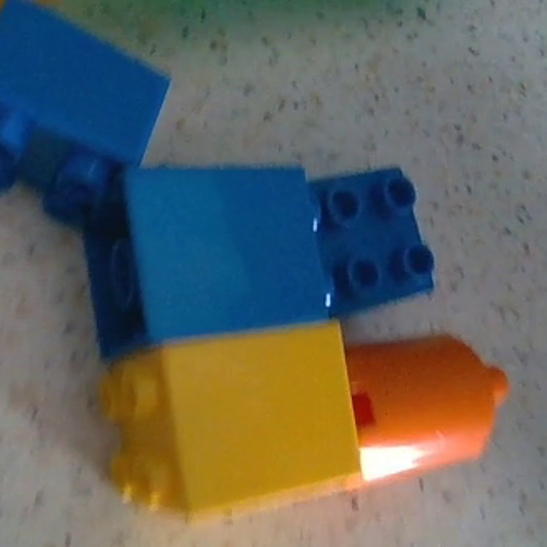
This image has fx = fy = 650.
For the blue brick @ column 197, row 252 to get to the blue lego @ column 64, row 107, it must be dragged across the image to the left.
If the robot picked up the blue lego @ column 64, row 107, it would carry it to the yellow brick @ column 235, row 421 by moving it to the right in the frame.
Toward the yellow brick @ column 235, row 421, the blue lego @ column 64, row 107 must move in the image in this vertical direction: down.
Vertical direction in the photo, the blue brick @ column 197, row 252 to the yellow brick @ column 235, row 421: down.
